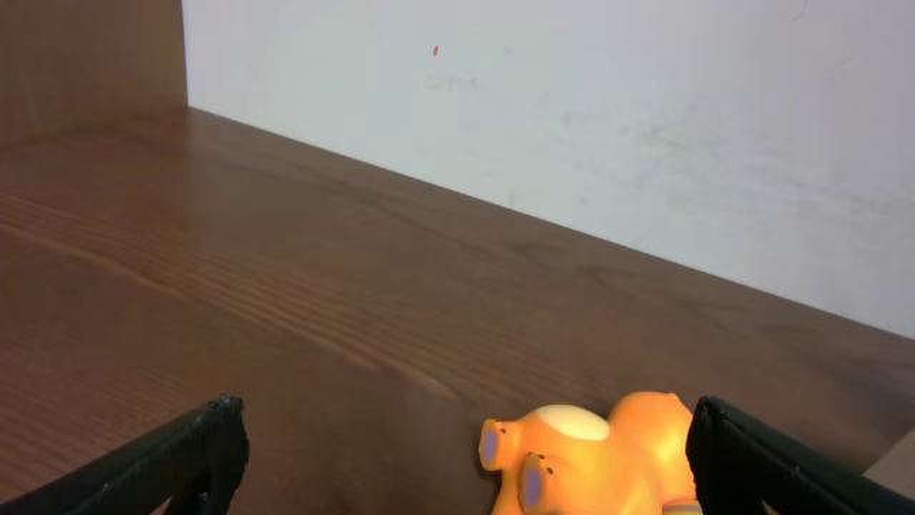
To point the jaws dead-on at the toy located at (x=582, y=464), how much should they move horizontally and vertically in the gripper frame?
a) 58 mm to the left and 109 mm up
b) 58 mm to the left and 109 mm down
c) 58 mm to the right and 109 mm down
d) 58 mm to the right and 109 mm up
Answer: c) 58 mm to the right and 109 mm down
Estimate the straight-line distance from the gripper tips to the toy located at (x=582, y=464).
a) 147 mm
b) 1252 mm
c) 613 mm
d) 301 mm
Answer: a) 147 mm
